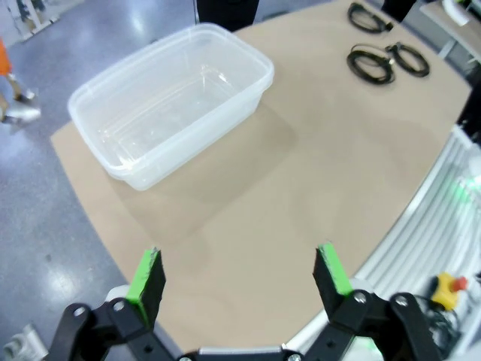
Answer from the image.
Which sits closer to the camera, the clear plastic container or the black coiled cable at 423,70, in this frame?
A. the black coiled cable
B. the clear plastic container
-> B
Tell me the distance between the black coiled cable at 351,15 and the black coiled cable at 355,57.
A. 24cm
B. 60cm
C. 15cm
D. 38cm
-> A
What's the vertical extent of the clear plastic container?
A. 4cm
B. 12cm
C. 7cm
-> B
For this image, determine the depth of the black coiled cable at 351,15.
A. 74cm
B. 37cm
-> A
